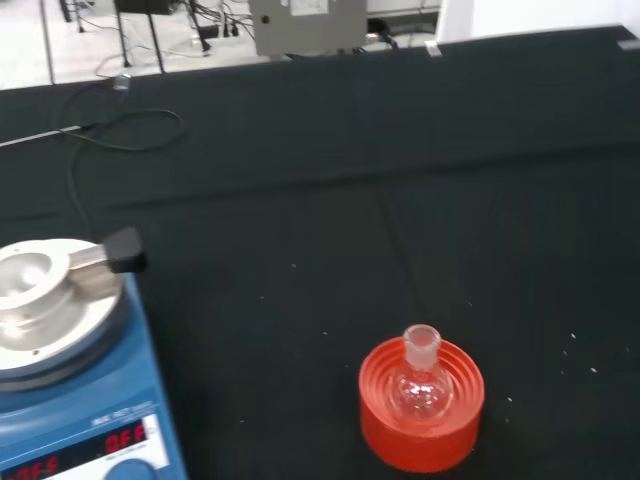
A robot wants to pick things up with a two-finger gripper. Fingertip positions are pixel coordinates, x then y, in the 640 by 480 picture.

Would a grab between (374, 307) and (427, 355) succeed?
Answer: No

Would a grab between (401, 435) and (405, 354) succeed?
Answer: No

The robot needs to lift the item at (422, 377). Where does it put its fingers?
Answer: [[396, 328], [456, 376]]

